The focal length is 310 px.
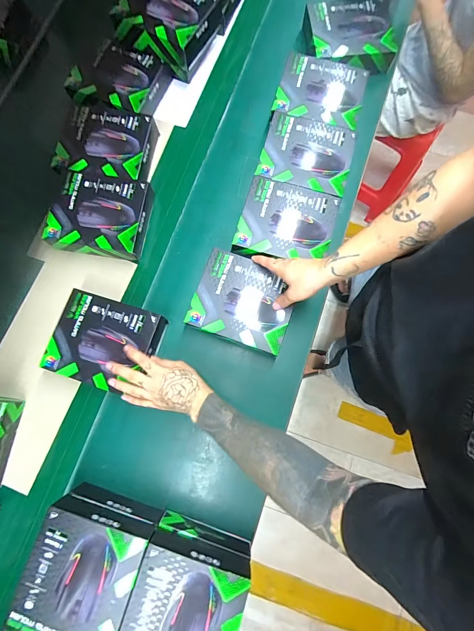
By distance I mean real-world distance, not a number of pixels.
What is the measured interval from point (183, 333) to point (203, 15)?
2.264 ft

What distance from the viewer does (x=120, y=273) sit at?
0.66 meters

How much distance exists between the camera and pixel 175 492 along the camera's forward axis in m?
0.57

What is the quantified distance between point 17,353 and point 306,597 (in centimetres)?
127.9

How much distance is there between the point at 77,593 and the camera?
435 mm

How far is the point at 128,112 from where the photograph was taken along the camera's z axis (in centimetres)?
65.5

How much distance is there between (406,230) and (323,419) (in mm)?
1035

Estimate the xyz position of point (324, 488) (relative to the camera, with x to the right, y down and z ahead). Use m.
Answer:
(0.096, 0.189, 0.340)

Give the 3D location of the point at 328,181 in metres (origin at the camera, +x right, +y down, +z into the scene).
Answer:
(0.184, -0.270, 0.627)

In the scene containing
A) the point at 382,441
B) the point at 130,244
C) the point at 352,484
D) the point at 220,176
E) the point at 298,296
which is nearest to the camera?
the point at 352,484

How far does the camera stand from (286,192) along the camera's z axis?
2.045 feet

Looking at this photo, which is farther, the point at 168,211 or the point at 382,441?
the point at 382,441

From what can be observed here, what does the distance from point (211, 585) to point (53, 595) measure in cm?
21.9

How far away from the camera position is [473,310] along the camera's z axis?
0.917ft

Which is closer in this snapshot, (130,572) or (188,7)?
(130,572)

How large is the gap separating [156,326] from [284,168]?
1.330ft

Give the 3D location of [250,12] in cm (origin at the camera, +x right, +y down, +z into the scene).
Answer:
(3.9, -84.6, 86.8)

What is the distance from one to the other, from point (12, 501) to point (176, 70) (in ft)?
3.06

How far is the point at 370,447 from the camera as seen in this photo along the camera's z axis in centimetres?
124.4

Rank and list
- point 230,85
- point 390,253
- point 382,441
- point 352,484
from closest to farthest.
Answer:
point 352,484, point 390,253, point 230,85, point 382,441

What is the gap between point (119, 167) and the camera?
24.94 inches

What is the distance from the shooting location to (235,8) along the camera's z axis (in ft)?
2.39
